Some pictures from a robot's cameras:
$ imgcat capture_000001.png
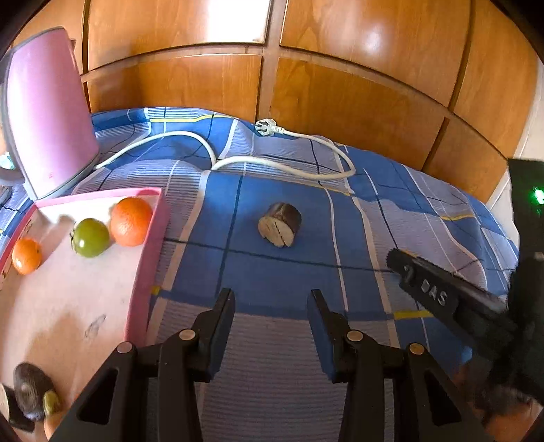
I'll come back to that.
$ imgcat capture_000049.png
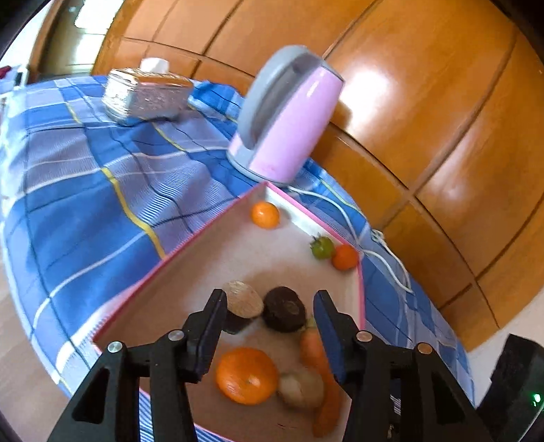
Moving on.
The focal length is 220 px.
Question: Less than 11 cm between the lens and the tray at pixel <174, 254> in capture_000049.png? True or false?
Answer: False

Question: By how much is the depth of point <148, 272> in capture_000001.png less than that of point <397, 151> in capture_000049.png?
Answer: 32.9 cm

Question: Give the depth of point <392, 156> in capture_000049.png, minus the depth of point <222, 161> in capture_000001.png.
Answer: 24.6 cm

